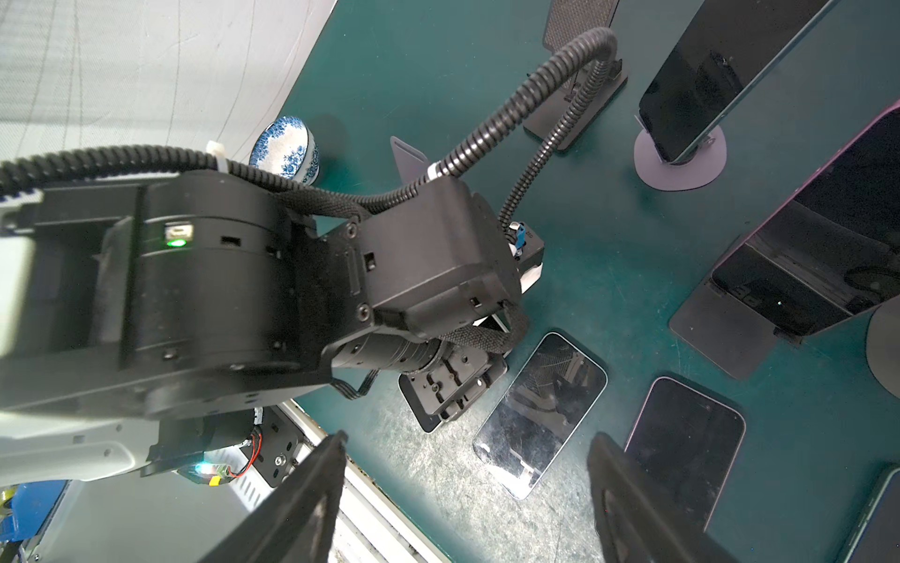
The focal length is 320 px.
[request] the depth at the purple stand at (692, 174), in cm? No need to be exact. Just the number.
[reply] 32
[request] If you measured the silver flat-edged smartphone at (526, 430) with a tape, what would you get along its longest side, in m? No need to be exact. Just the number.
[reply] 0.15
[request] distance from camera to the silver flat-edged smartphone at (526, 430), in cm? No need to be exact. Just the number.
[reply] 32
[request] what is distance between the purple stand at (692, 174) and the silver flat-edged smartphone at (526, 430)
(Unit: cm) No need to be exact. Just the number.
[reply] 30
